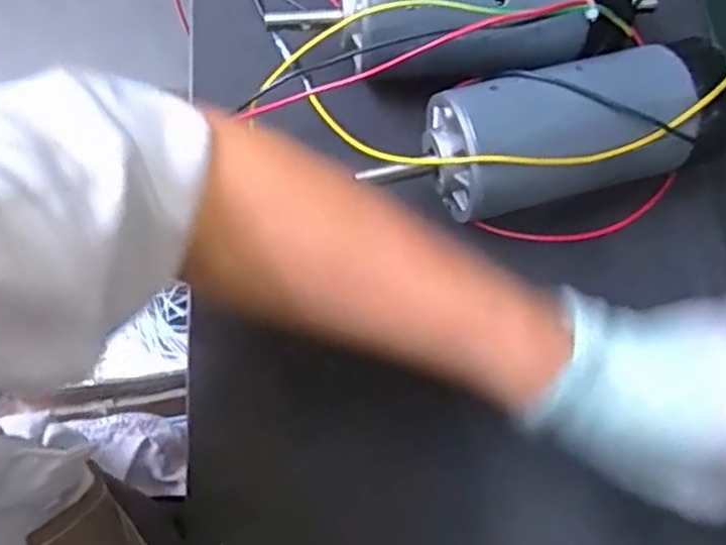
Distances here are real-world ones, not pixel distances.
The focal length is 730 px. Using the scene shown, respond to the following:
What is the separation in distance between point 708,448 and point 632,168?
0.201 metres

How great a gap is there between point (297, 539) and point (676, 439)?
19.6 cm

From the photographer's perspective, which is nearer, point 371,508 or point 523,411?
point 523,411

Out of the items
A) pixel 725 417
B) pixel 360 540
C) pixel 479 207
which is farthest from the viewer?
pixel 479 207

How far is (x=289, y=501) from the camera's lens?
0.385m

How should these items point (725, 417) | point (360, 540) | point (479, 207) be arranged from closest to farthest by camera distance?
point (725, 417), point (360, 540), point (479, 207)

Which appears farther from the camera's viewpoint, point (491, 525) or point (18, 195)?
point (491, 525)

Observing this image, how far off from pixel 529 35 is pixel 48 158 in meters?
0.297

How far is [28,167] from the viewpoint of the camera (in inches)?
8.52

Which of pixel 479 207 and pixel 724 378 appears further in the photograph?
pixel 479 207

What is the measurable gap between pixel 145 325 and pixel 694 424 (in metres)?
0.746

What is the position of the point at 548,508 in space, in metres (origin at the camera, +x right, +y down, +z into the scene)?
(0.098, 0.125, 0.392)

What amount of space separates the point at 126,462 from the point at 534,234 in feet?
0.984

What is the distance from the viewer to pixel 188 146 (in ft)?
0.930

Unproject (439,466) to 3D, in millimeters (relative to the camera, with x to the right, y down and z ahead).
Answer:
(40, 102, 385)

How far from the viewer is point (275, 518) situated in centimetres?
38.2

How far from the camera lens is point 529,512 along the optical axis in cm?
38.8

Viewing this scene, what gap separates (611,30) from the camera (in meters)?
0.429

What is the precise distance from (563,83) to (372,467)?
233 millimetres

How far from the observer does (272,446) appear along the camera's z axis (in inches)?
15.61

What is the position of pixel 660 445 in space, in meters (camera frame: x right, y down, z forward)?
(0.111, 0.064, 0.277)

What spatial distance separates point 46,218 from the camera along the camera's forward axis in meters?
0.210

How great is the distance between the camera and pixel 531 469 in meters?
0.391
